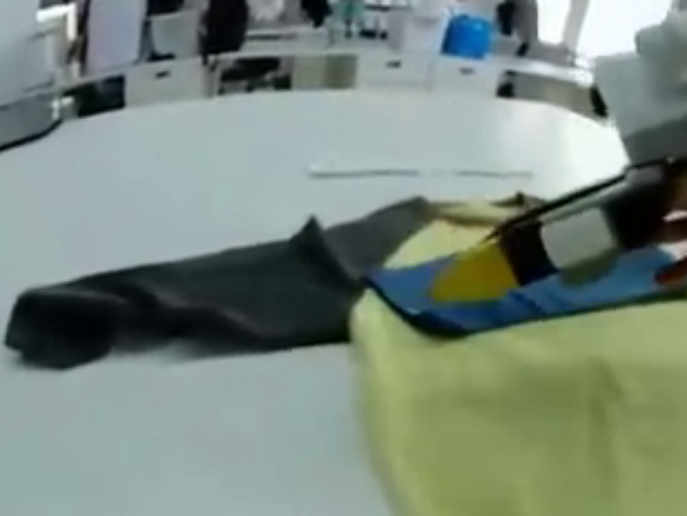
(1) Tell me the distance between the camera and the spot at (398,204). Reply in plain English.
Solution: Estimated at 45.9 cm.
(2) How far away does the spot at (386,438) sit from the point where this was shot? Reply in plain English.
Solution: 21.7 cm from the camera.
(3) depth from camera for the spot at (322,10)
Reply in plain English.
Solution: I'd estimate 573.4 cm.
